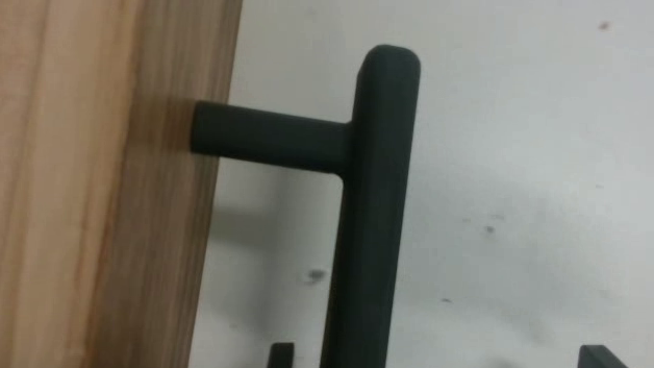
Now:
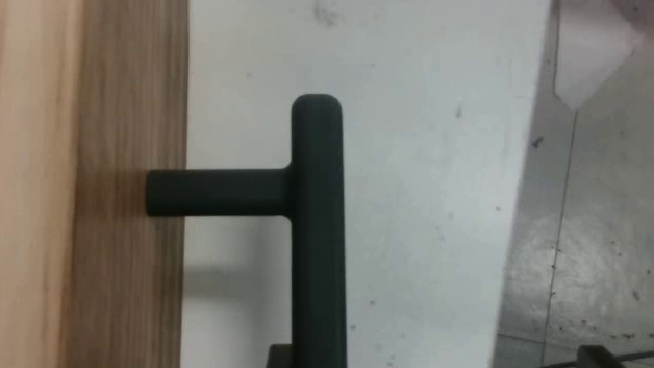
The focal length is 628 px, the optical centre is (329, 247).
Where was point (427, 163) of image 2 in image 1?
out of view
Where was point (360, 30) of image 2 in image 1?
out of view
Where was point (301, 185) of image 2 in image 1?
moved
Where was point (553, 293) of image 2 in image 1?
out of view
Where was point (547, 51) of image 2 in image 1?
out of view
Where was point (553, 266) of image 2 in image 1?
out of view
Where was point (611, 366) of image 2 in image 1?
on the gripper
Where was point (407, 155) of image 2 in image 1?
out of view
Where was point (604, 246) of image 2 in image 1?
out of view
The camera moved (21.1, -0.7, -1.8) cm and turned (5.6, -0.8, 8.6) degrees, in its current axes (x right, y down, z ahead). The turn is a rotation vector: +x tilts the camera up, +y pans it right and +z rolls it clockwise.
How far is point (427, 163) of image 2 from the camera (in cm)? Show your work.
Same point in image 1: out of view, so can't triangulate
Estimated depth ~ 25.8 cm
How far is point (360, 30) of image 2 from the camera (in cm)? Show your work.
Same point in image 1: out of view, so can't triangulate
Estimated depth ~ 26.8 cm
